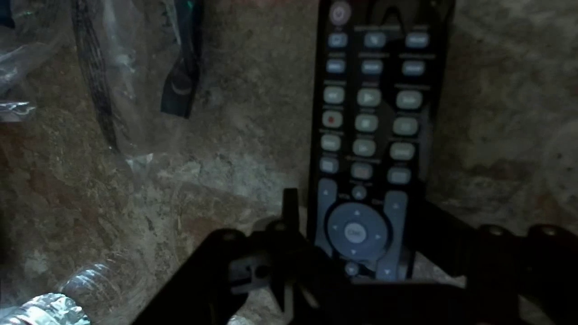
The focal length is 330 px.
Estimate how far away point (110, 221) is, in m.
0.23
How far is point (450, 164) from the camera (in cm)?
14.7
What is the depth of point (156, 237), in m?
0.22
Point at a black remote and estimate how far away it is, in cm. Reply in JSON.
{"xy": [382, 37], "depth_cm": 11.8}
